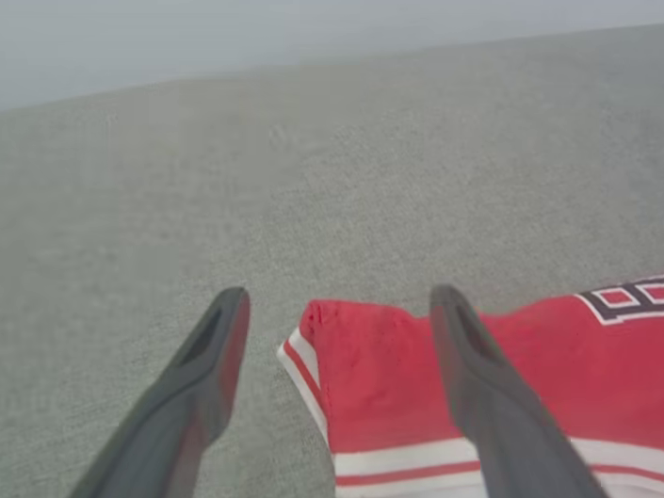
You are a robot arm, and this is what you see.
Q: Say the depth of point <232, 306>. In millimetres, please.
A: 99 millimetres.
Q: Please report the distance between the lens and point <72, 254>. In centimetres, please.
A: 25.4 centimetres.
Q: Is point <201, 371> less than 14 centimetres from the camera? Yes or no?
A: Yes.
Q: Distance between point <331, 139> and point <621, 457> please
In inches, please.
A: 9.8 inches.
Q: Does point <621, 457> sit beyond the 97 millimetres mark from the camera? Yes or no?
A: Yes.
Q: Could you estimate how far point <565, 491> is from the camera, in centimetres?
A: 5.7 centimetres.
